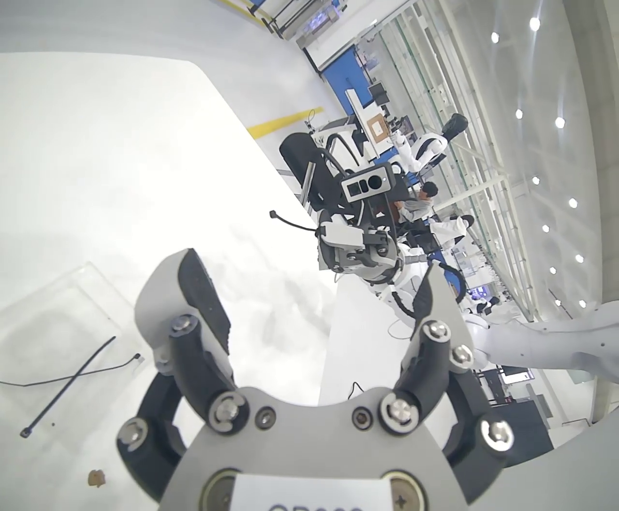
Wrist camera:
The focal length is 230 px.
Prompt: What is the Euclidean distance between point <152, 130> and point <322, 111>?
a) 172 inches b) 1172 inches c) 618 inches d) 326 inches
Response: a

Prompt: I'd like the distance from the camera to point <154, 413>.
a) 1 inch b) 2 inches c) 3 inches d) 4 inches
Response: c

Prompt: What's the extra depth of point <364, 3> beyond point <152, 130>?
a) 124 inches b) 217 inches
Response: a

Prompt: Distance between point <364, 3> and point <154, 413> please
a) 214 inches b) 374 inches
Response: a

Prompt: Less than 100 inches from the camera: is that where point <322, 111> is?
a) Yes b) No
Response: b

Prompt: Where along the depth axis is point <160, 43>, counting from the camera?
a) 33 inches b) 56 inches
Response: b

Prompt: What's the depth to point <85, 41>?
a) 82 inches b) 175 inches c) 39 inches
Response: c

